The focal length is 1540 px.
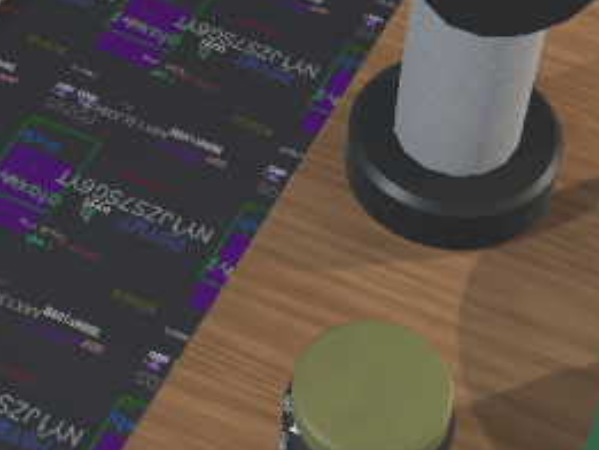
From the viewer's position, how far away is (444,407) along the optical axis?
0.591 meters

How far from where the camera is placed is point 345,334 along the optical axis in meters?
0.609

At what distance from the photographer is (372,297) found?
759mm

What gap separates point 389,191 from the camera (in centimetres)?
75.9

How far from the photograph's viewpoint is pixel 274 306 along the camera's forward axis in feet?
2.472
